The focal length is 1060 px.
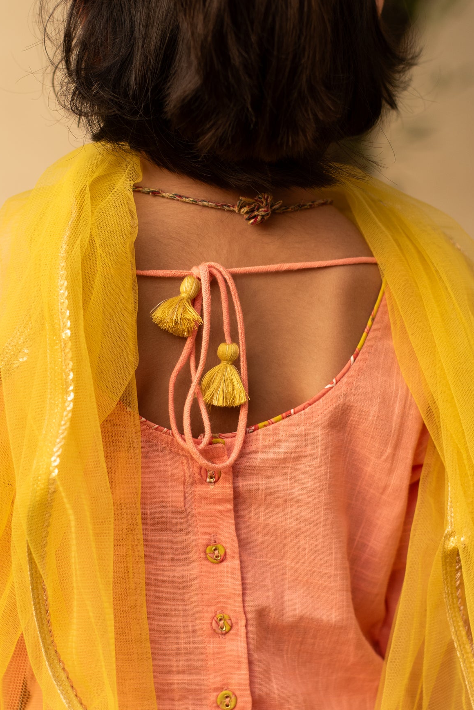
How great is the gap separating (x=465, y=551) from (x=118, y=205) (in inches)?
17.2

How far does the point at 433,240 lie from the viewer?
3.52 ft

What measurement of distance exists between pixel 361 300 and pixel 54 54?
47cm

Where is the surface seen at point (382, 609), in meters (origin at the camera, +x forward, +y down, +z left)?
(1.06, 0.25, -0.14)

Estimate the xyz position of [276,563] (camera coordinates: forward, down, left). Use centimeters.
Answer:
(94, 18, -4)

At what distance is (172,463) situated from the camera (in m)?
0.92

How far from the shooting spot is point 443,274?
3.40ft

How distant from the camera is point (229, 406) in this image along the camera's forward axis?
910mm

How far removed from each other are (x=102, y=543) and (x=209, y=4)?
43cm

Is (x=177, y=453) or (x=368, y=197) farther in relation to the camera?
(x=368, y=197)

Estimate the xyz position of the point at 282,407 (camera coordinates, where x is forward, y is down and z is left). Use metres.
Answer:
(0.94, 0.05, -0.04)

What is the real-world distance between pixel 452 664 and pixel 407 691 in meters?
0.05

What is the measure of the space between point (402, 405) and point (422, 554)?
15 cm

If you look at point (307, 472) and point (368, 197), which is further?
point (368, 197)

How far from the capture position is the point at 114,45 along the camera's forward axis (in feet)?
2.99

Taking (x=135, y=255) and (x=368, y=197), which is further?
(x=368, y=197)

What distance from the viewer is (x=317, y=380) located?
944 mm

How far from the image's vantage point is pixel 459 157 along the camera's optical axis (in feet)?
12.6

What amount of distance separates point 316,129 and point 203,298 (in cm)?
17

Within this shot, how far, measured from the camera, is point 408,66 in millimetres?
1098

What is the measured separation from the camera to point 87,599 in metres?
0.84
